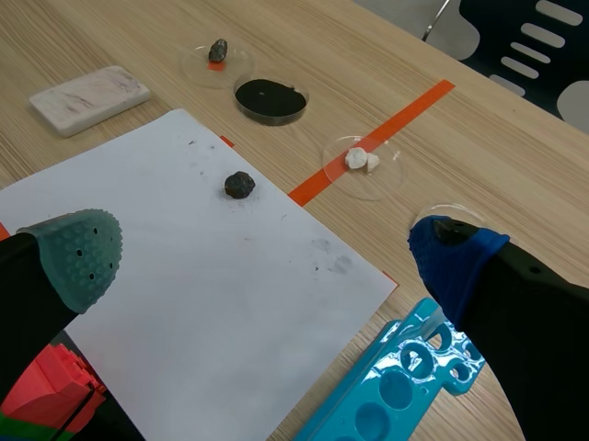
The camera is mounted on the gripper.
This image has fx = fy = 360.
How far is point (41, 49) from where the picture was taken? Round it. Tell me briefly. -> Roughly 43 cm.
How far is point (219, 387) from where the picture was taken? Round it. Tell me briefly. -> Roughly 25 cm.
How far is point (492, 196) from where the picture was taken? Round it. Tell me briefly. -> Roughly 39 cm.
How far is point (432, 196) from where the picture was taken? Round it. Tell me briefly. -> Roughly 38 cm.
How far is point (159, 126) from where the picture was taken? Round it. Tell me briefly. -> Roughly 38 cm.
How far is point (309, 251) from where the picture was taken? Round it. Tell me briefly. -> Roughly 32 cm.
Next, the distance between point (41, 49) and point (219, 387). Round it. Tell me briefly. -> Around 45 cm.
